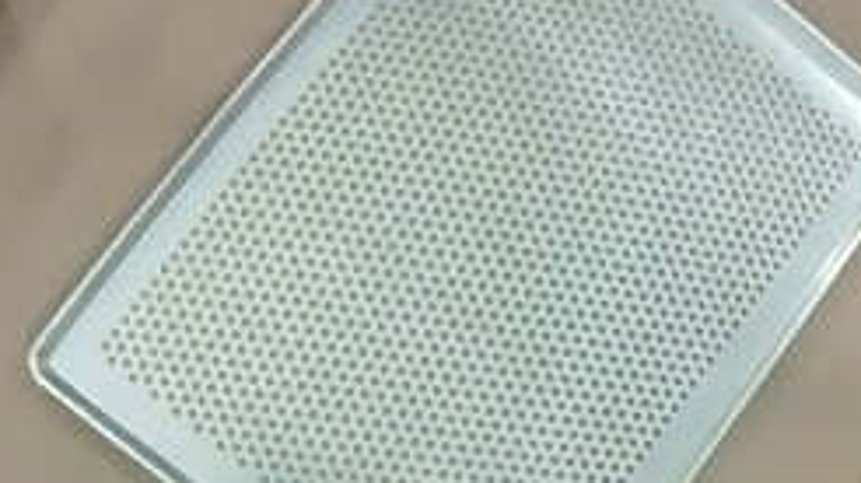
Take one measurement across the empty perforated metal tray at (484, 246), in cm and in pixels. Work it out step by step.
Real size ≈ 30.8 cm
Edges: (256, 69), (720, 435)
Apparent size = √((720 - 256)² + (435 - 69)²) = 591 px
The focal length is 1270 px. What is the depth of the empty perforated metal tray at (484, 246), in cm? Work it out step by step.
Distance from the camera = focal length · real size / apparent size = 1270 · 30.8 / 591 = 66.2 cm
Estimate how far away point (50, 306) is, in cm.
61.3
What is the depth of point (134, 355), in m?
0.62
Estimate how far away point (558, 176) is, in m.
0.65
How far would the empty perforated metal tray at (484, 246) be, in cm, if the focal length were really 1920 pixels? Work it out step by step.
Distance from the camera = focal length · real size / apparent size = 1920 · 30.8 / 591 = 100.1 cm
